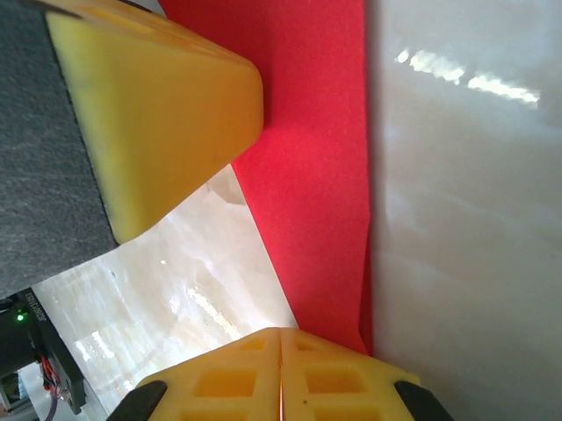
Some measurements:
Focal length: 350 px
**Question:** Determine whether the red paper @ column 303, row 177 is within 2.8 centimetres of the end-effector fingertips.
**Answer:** No.

